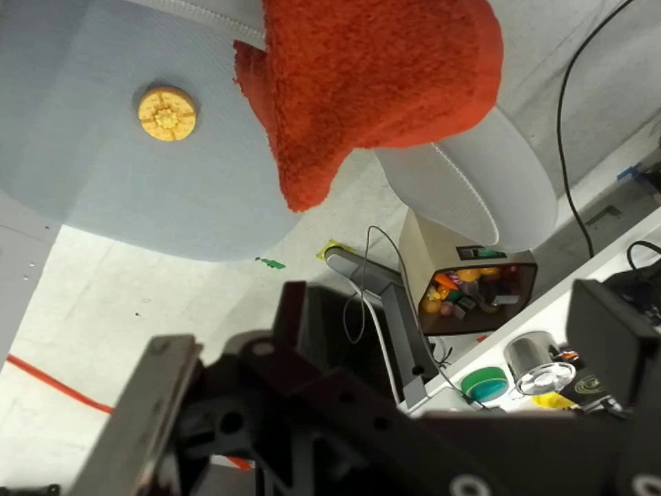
The yellow disc at (166, 114) measures 74mm across.
Along the camera's viewing axis, the yellow disc at (166, 114) is 664mm out.
